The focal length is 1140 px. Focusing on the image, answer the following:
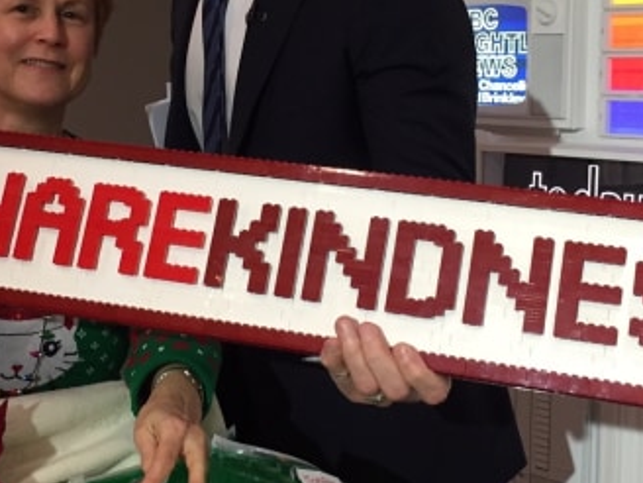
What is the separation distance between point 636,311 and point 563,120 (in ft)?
5.52

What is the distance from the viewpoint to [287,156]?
1.43 meters

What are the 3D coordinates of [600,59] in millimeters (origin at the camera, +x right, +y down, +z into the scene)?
(642, -419, 2629)

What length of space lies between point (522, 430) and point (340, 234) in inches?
70.6

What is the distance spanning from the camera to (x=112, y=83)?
16.3 feet

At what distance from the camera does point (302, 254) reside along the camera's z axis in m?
1.15

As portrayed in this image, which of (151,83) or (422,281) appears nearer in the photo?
(422,281)

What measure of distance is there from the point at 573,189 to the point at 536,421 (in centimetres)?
57

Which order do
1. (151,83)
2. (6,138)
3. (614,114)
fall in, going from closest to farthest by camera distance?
(6,138) → (614,114) → (151,83)

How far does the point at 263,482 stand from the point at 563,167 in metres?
1.85

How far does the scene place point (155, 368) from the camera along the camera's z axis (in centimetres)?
120

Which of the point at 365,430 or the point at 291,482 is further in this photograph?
the point at 365,430

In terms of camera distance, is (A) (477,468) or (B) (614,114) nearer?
(A) (477,468)

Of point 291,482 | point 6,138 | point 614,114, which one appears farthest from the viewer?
point 614,114

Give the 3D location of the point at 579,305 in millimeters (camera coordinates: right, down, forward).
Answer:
(237, 58, 1067)

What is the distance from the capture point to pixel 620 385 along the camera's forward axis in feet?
3.44

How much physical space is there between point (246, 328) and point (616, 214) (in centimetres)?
38

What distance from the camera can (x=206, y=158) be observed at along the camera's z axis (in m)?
1.20

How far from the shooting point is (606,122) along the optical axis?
2.63 m

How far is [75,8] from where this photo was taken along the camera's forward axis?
58.5 inches

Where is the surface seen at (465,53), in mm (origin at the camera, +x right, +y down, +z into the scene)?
(179, -233, 1411)

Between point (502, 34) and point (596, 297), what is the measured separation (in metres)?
1.79

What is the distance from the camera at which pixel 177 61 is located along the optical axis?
1645mm
